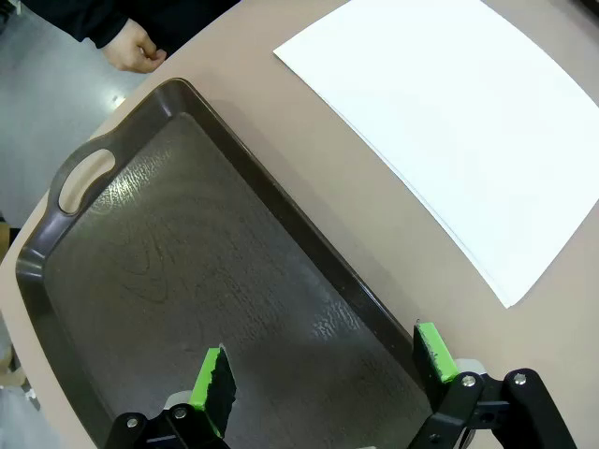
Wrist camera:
- the surface at (103, 109) z-depth (centimetres): 136.6
- the surface at (419, 328) z distance from camera (centimetres): 12.2
- range to the surface at (269, 228) (centimetres): 25.5
- the surface at (202, 238) distance from viewpoint (centimetres): 26.2
